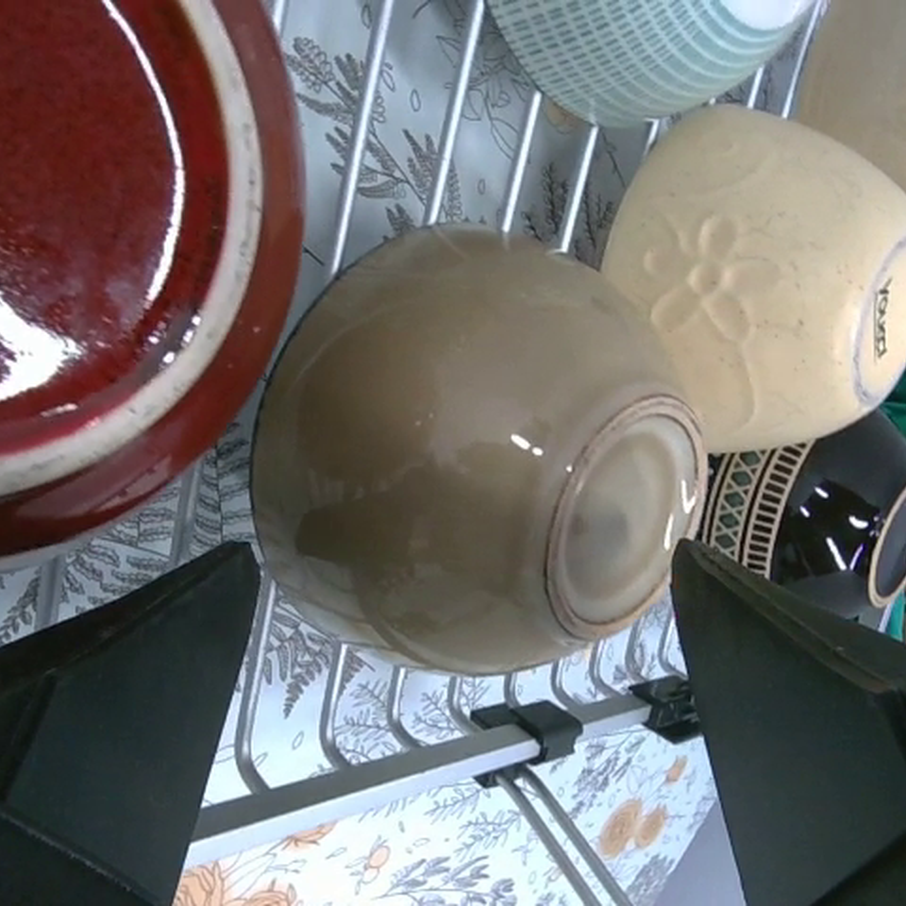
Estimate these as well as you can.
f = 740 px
Input: How far does the hand need to go straight ahead to be even with the glossy tan bowl seen at (478,444)? Report lengths in centimeters. Reply in plain English.
Output: 0.8 cm.
Input: How far is the red glazed bowl seen at (83,193) displaced sideways from the gripper fingers? Report lengths in centimeters. Reply in plain English.
Output: 3.4 cm left, approximately.
Input: lateral delta fingertips to the glossy tan bowl seen at (478,444)
Report lengths in centimeters. Reply in plain English.
Output: From here, 0.3 cm right.
